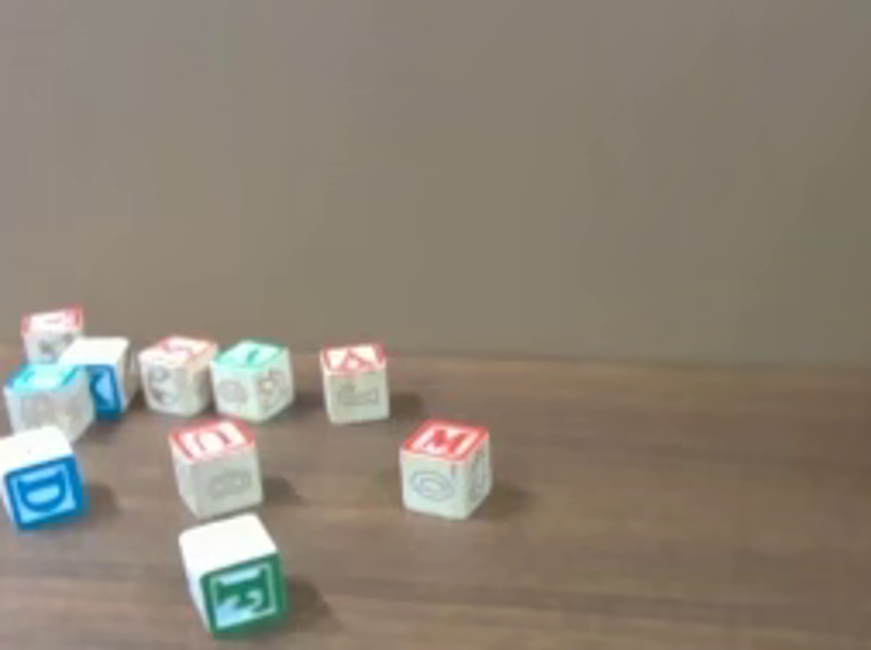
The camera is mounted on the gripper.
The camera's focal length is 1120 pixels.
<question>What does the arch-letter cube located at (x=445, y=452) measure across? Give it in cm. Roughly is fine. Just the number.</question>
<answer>4</answer>
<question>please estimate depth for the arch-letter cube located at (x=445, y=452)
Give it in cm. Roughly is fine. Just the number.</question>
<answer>48</answer>
